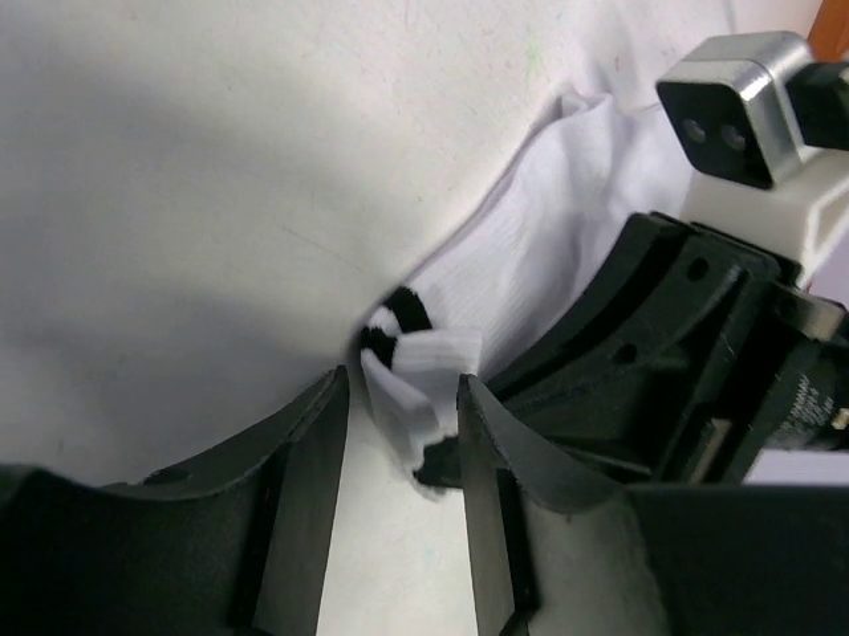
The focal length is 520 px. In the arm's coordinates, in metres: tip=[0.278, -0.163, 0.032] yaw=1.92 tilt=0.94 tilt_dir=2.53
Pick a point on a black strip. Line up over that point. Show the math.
Black strip: pixel (373, 338)
Going straight down, the gripper lands at: (389, 377)
Error right in the image ~ 0.003 m
Error up in the image ~ 0.008 m
Image right, in the arm's axes = (cos(yaw), sin(yaw)) = (cos(1.92), sin(1.92)) = (-0.342, 0.940)
Image up, in the arm's axes = (-sin(yaw), cos(yaw)) = (-0.940, -0.342)
Move = error right * image right + error up * image up = 0.003 * (-0.342, 0.940) + 0.008 * (-0.940, -0.342) = (-0.009, 0.000) m
Goal = tip + move = (0.278, -0.163) + (-0.009, 0.000) = (0.269, -0.163) m
Distance to move = sqrt((-0.009)**2 + 0.000**2) = 0.009 m
Lined up before the move (within 0.02 m)? 0.009 < 0.02, so yes
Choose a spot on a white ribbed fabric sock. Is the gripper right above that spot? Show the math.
White ribbed fabric sock: pixel (508, 274)
Going straight down, the gripper lands at: (389, 377)
Error right in the image ~ 0.073 m
Error up in the image ~ 0.013 m
Image right, in the arm's axes = (cos(yaw), sin(yaw)) = (cos(1.92), sin(1.92)) = (-0.342, 0.940)
Image up, in the arm's axes = (-sin(yaw), cos(yaw)) = (-0.940, -0.342)
Move = error right * image right + error up * image up = 0.073 * (-0.342, 0.940) + 0.013 * (-0.940, -0.342) = (-0.037, 0.064) m
Goal = tip + move = (0.278, -0.163) + (-0.037, 0.064) = (0.241, -0.099) m
Distance to move = sqrt((-0.037)**2 + 0.064**2) = 0.074 m
Lined up (within 0.02 m)? 0.074 >= 0.02, so no
